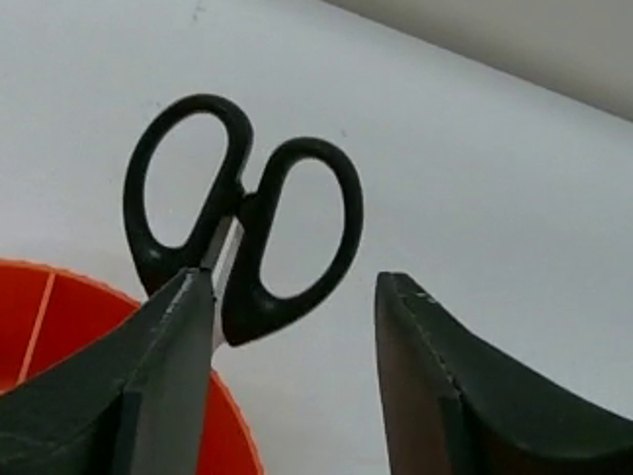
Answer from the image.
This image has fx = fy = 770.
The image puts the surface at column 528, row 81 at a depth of 19.6 inches.
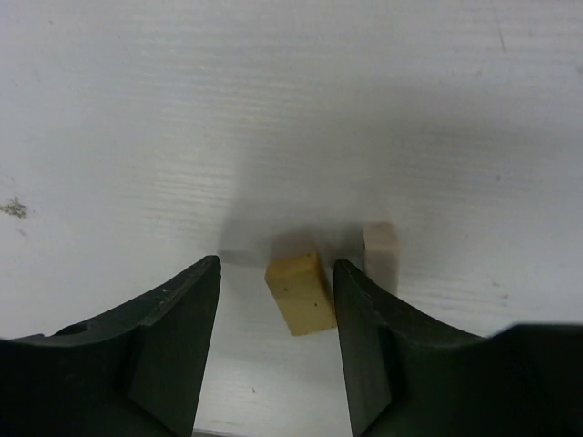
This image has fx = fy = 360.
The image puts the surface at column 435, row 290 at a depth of 5.9 inches.
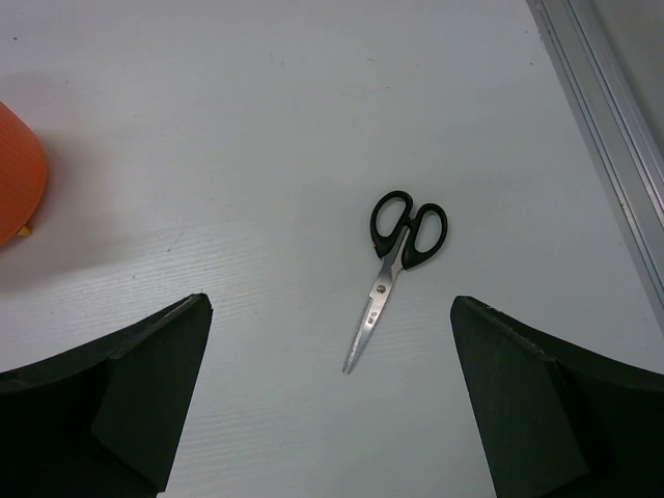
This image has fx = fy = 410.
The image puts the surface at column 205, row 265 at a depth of 13.4 inches.
